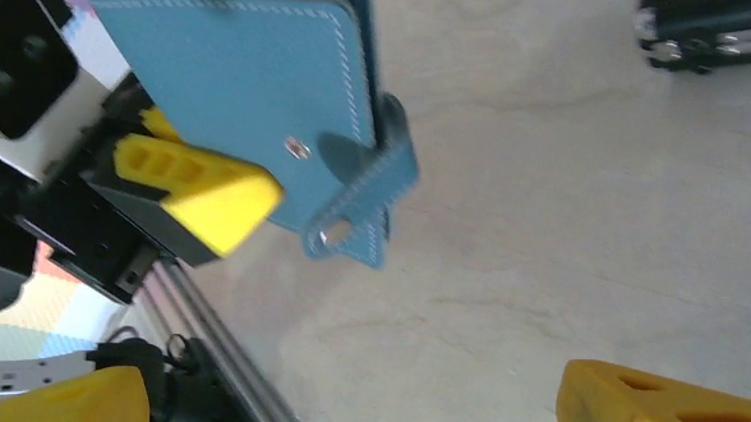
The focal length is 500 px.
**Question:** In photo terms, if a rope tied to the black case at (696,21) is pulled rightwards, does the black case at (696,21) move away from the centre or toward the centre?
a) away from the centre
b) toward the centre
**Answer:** a

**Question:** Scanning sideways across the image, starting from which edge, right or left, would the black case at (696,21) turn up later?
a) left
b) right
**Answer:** a

